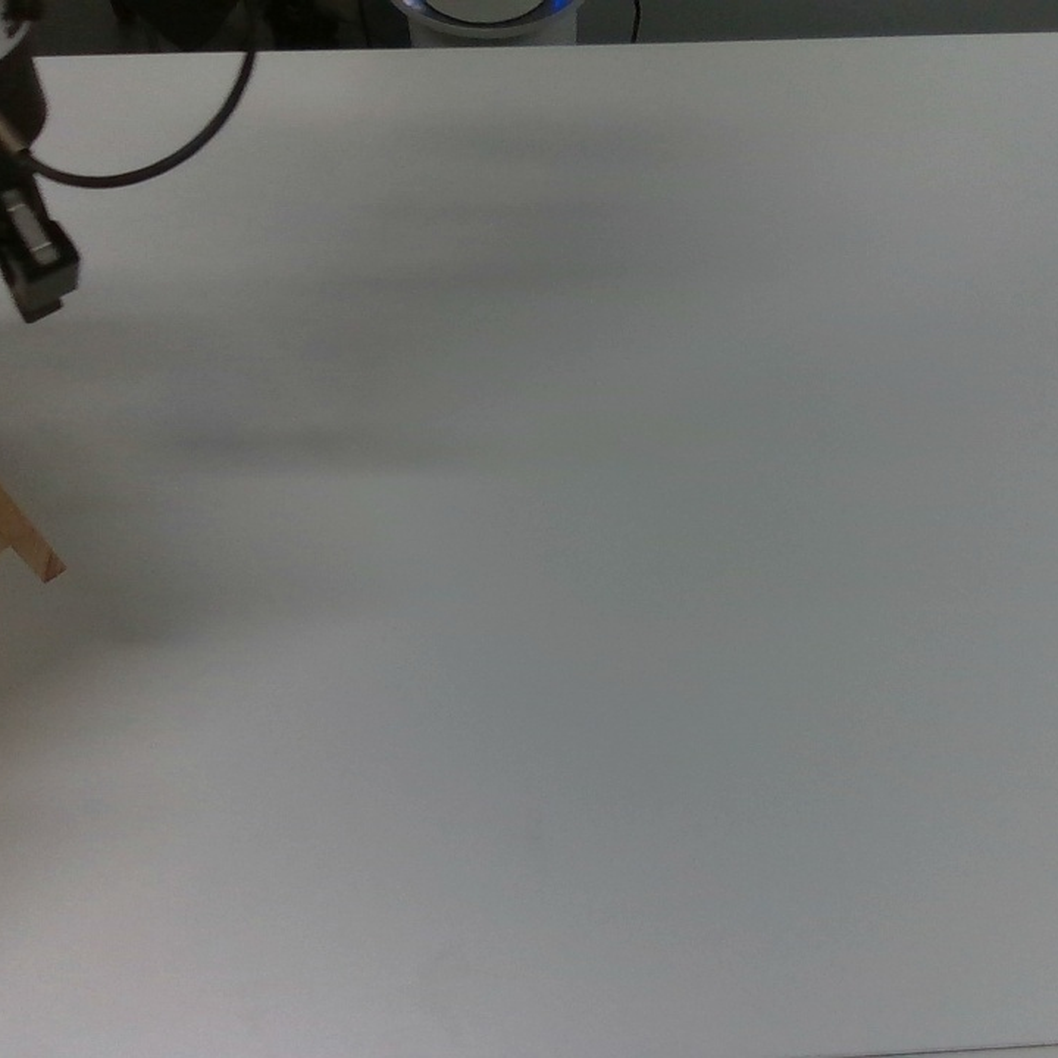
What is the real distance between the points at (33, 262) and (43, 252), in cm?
0.7
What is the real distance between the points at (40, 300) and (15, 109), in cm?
13.6
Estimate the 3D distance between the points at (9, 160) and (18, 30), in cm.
6.2
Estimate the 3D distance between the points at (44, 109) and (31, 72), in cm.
2.1
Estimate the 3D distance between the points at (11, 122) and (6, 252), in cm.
9.1
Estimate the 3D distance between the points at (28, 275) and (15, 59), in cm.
9.7
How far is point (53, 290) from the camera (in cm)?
68.3
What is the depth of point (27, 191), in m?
0.597
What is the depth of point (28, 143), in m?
0.586
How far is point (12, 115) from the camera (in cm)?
56.8
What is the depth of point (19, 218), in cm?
60.1
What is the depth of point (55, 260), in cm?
60.8
